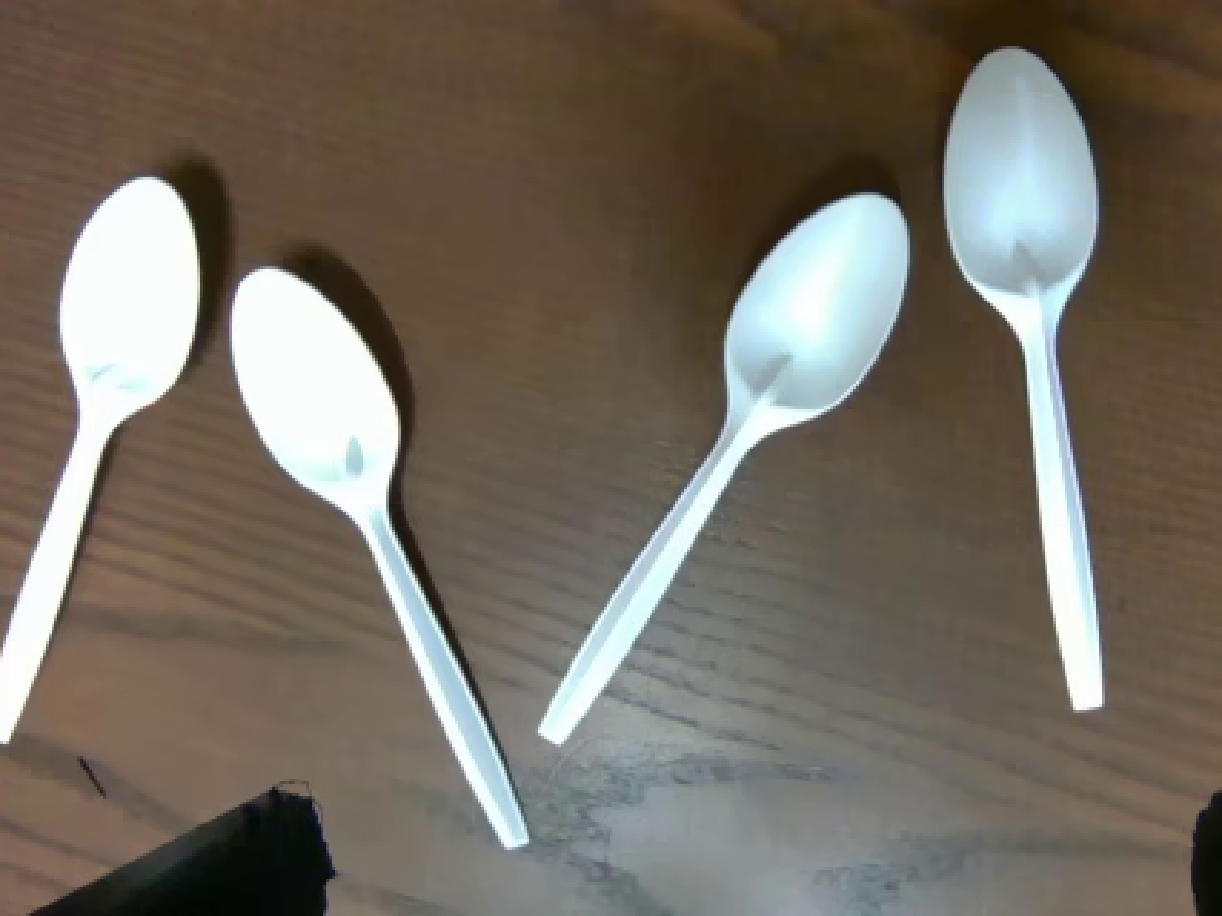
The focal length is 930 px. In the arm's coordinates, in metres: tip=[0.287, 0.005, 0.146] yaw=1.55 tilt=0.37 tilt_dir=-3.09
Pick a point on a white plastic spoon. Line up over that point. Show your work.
White plastic spoon: at (828, 287)
Spot straight below the gripper: (760, 593)
Offset right in the picture ≈ 0.016 m
Offset up in the picture ≈ 0.079 m
Picture right, in the arm's axes = (cos(yaw), sin(yaw)) = (cos(1.55), sin(1.55)) = (0.021, 1.000)
Picture up, in the arm's axes = (-sin(yaw), cos(yaw)) = (-1.000, 0.021)
Move = offset right × picture right + offset up × picture up = 0.016 × (0.021, 1.000) + 0.079 × (-1.000, 0.021) = (-0.079, 0.018) m
New position = tip + move = (0.287, 0.005) + (-0.079, 0.018) = (0.208, 0.023) m
Distance to move = √((-0.079)² + 0.018²) = 0.081 m
Lined up before the move (within 0.02 m)? 0.081 ≥ 0.02, so no
